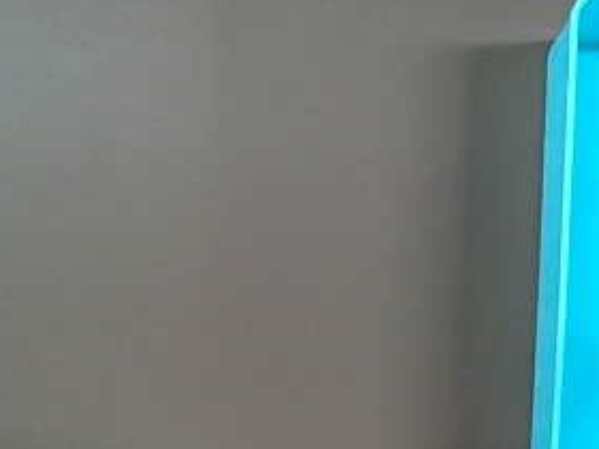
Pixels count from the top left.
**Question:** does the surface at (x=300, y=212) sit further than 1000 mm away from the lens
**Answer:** nope

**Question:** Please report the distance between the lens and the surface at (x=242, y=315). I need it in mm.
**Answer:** about 539 mm

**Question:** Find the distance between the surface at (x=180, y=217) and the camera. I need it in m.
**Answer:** about 0.54 m

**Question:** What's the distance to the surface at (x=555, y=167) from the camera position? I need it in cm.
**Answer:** about 46 cm

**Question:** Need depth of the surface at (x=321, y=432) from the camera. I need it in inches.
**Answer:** about 21 in

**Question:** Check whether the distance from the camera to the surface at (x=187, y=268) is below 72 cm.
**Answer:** yep

